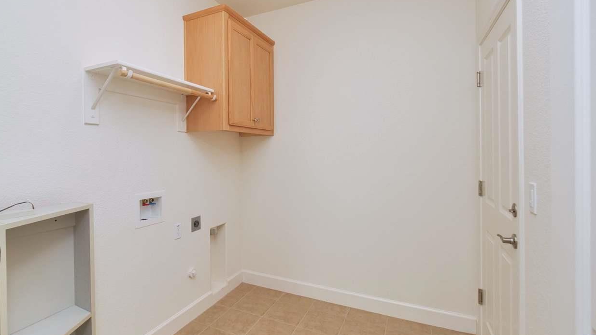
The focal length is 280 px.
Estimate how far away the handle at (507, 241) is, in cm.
132.4
